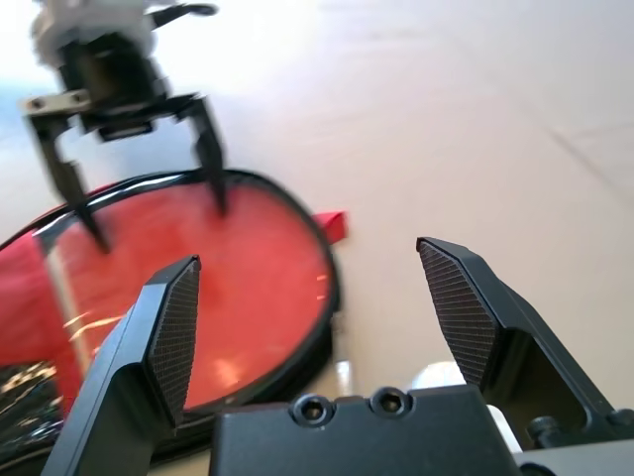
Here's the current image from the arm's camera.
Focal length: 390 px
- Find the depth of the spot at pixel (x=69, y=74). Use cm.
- About 21.7 cm
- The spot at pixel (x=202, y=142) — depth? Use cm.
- About 24.7 cm
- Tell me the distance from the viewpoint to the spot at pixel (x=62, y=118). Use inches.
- About 8.4 in
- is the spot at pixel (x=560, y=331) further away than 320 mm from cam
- No
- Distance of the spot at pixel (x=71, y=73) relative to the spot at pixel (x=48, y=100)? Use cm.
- About 2.2 cm
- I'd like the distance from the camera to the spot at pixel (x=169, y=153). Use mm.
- About 303 mm
